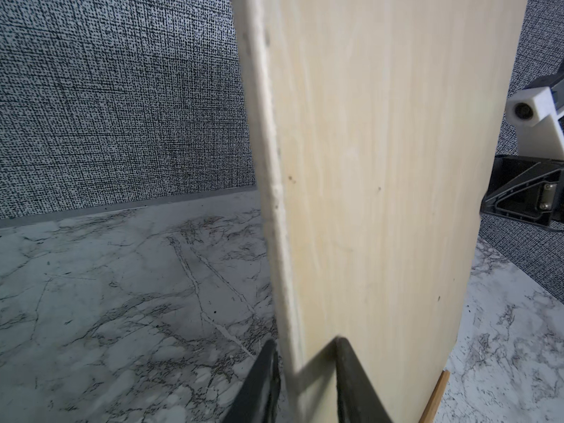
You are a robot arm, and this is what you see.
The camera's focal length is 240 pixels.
Prompt: At what distance from the camera does pixel (359, 362) appear? Tell me briefly.
Response: The depth of pixel (359, 362) is 0.076 metres.

Prompt: At what distance from the camera does pixel (258, 348) appear? Tell me briefly.
Response: The depth of pixel (258, 348) is 0.323 metres.

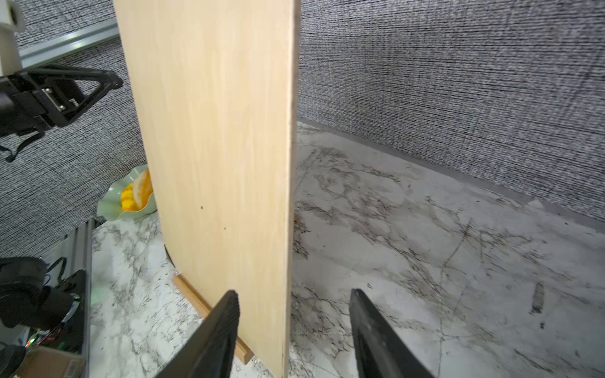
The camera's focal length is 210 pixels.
Prompt: At what distance from the camera does pixel (168, 38) appear? Tell me briefly.
Response: The depth of pixel (168, 38) is 0.205 metres.

Prompt: At what distance from the camera does pixel (203, 108) appear? Tell me briefly.
Response: The depth of pixel (203, 108) is 0.197 metres.

